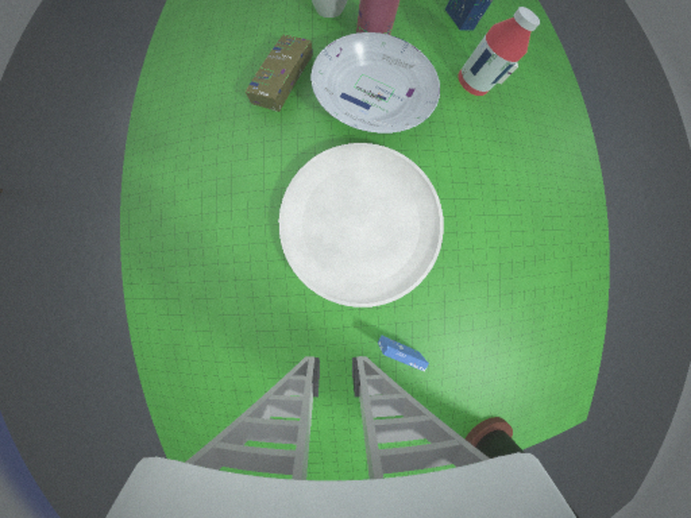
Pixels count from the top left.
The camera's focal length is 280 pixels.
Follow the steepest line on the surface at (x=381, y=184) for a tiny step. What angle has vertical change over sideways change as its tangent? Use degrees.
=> 0
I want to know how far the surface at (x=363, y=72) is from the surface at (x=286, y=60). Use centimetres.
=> 11.0
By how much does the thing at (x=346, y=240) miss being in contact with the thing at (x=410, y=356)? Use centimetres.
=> 4.5
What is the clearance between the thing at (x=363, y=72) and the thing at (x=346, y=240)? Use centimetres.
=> 1.8
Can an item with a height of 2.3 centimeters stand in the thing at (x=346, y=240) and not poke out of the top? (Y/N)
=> N
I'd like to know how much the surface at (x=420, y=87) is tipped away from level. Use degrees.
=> 43
